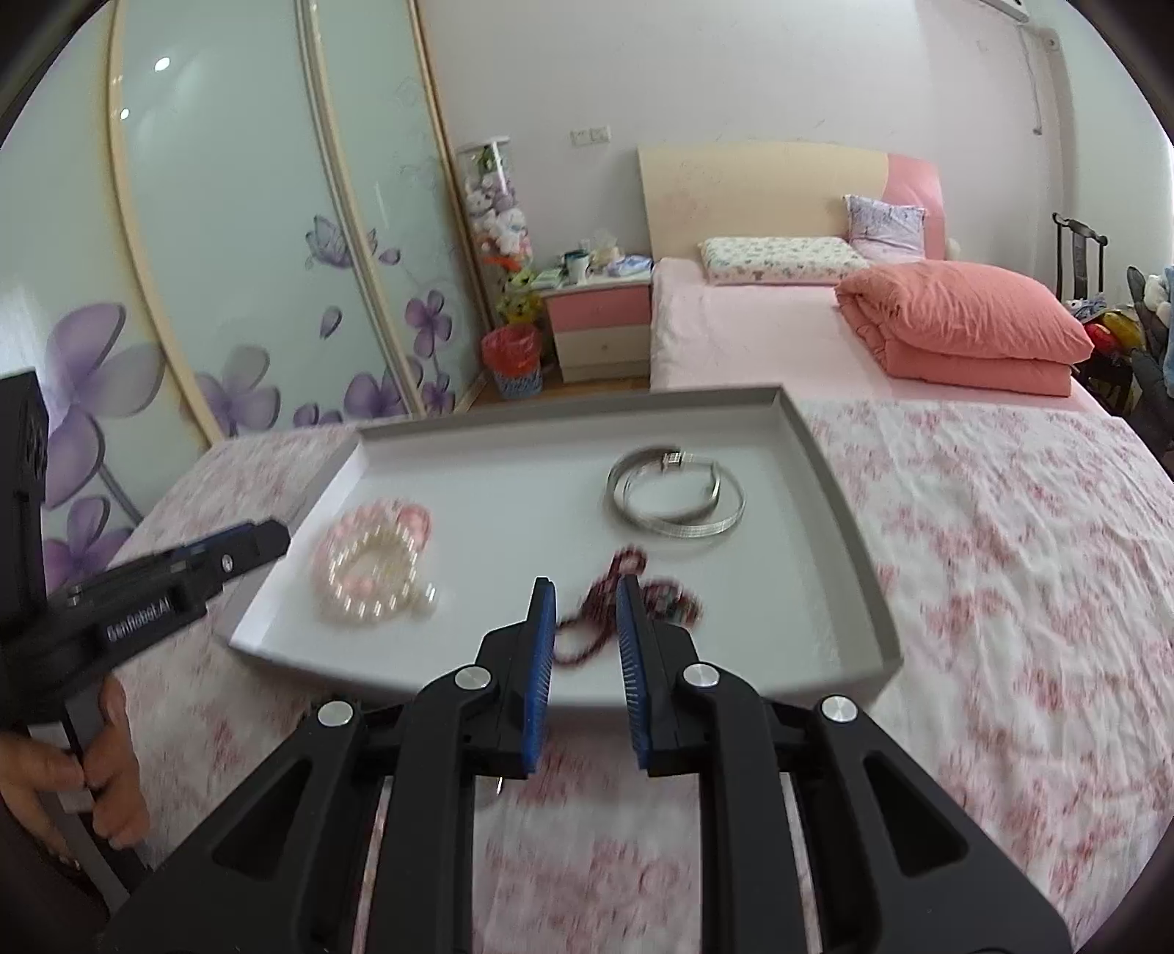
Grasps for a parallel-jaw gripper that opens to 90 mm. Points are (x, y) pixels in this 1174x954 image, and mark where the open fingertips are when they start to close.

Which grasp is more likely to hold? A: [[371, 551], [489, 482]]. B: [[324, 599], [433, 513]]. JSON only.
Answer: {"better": "B", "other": "finger_hits_object"}

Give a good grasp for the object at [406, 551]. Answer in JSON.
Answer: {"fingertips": [[322, 592], [438, 514]]}

